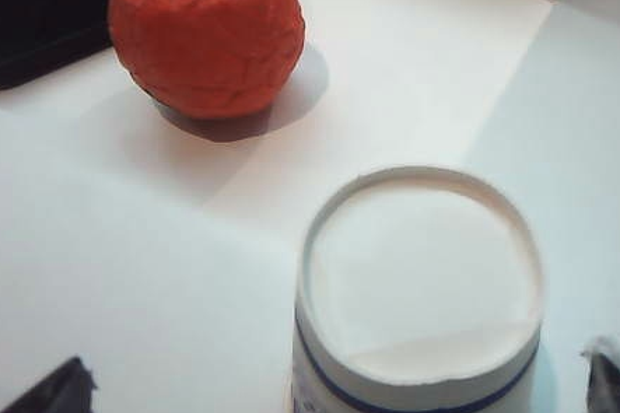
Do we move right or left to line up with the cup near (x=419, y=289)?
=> right
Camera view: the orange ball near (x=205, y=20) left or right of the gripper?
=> left
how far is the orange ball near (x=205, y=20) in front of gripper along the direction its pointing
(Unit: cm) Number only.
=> 14.8
